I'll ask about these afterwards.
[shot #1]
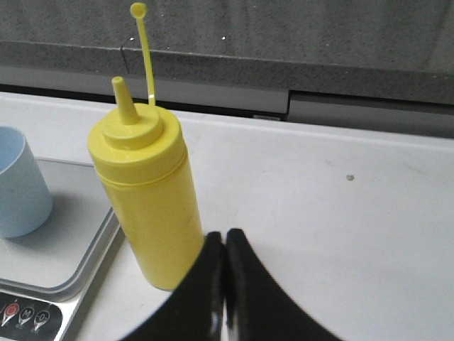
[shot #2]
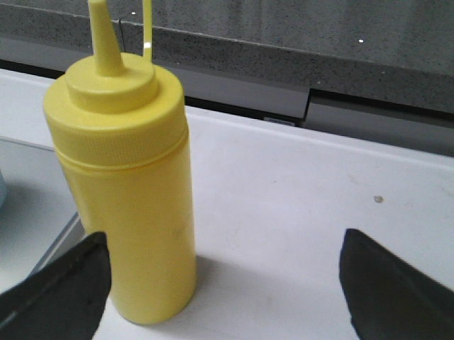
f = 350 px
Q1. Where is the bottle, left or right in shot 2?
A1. left

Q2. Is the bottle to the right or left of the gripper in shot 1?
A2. left

